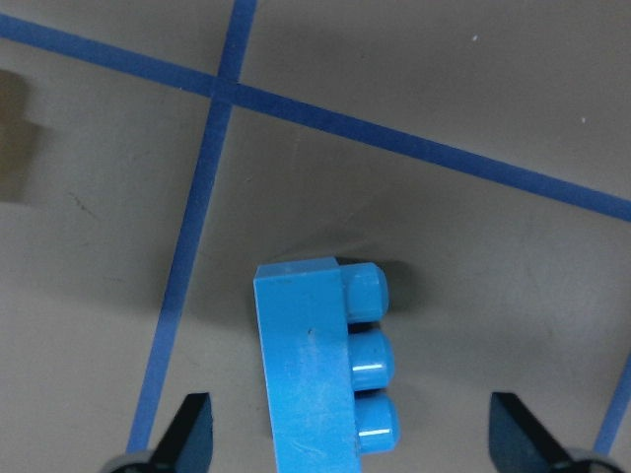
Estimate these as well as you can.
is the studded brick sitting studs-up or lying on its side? It's lying on its side.
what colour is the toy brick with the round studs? The brick is blue.
Can you tell how far the blue block @ (315, 374) is from the camera, in centimeters? 19.7
Is the blue block @ (315, 374) leftward or rightward of the gripper? left
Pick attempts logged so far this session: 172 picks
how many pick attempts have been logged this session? 172 picks
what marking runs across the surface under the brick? straight crossing lines, like a grid
